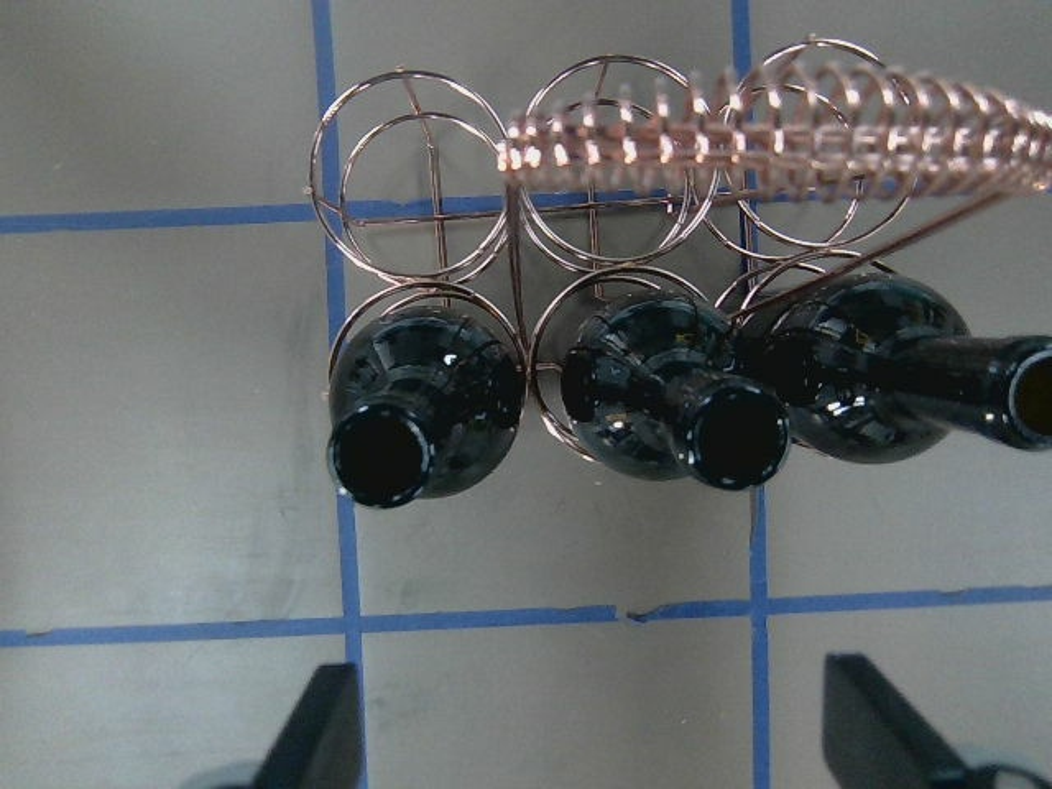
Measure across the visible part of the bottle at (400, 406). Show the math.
Actual size ≈ 6.9 cm
Edge pixels: (331, 406), (521, 406)
Apparent size = 521 - 331 = 190 px
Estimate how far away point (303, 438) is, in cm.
43.6
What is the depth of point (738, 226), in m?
0.432
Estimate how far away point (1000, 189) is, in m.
0.130
